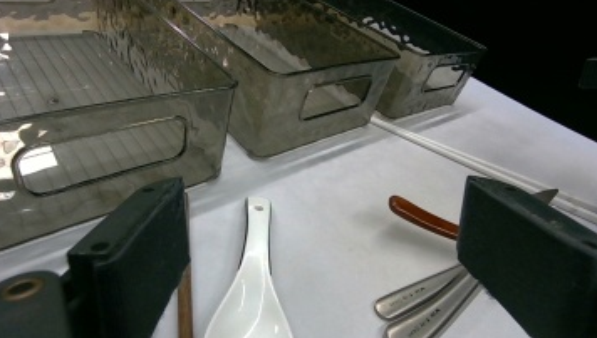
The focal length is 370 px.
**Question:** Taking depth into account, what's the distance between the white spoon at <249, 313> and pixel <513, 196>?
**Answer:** 13.4 centimeters

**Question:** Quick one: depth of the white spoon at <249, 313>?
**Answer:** 17.6 centimeters

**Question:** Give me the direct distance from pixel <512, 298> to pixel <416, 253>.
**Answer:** 18.2 centimeters

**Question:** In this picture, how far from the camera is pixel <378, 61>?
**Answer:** 30.9 centimeters

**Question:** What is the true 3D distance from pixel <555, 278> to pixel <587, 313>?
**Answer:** 0.7 centimeters

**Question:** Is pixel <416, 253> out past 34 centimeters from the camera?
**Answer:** no

